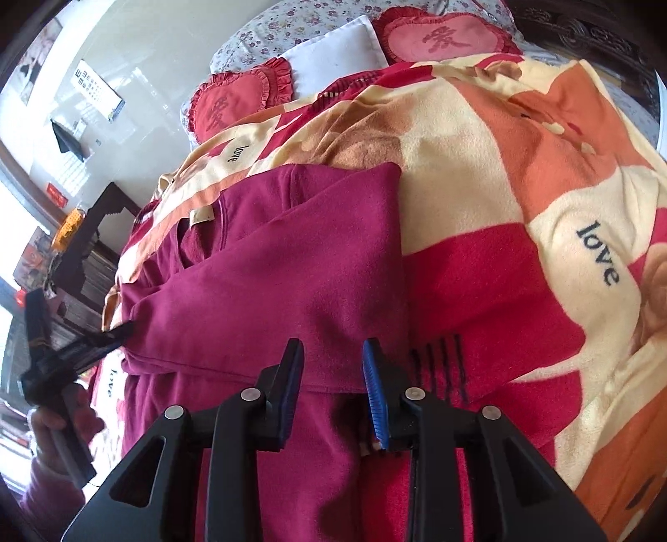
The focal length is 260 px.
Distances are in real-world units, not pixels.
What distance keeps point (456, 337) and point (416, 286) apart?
0.042m

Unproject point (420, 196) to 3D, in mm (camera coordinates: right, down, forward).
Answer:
(63, -61, 172)

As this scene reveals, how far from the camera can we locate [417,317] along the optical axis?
0.150 meters

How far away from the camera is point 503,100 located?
0.223 meters

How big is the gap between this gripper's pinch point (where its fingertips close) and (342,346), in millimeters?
14

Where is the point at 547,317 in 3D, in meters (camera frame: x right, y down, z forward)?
(0.134, 0.023, 0.119)

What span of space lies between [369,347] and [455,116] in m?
0.230

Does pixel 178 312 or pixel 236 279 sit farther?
pixel 178 312

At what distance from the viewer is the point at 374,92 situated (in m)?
0.246

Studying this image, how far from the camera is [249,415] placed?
6.7cm

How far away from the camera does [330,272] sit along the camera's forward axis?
163mm

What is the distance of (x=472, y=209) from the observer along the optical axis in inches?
6.27

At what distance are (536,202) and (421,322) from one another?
0.139 meters

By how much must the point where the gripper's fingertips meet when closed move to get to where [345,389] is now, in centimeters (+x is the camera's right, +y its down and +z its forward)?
(0.5, 2.3, 0.3)

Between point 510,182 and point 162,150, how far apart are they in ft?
5.446

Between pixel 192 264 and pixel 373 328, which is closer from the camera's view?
pixel 373 328

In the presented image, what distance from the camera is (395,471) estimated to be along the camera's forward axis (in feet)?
0.372

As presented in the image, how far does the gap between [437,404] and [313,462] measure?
9.7cm

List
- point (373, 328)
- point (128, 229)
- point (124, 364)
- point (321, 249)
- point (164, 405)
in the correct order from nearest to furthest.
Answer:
point (373, 328)
point (321, 249)
point (164, 405)
point (124, 364)
point (128, 229)

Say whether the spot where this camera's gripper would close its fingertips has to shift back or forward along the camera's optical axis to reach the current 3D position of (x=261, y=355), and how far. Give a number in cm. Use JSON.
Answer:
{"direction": "forward", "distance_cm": 3.9}

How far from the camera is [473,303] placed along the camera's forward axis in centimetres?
13.8

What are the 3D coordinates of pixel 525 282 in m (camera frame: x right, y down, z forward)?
(0.125, 0.001, 0.134)

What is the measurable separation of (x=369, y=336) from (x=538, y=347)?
0.102 metres

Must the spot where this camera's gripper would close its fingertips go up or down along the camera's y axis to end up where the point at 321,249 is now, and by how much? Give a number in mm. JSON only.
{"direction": "up", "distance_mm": 58}

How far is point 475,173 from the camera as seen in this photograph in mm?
173

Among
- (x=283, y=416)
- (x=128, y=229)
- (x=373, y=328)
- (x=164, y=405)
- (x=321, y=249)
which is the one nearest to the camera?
(x=283, y=416)

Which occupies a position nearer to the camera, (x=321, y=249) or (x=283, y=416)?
(x=283, y=416)
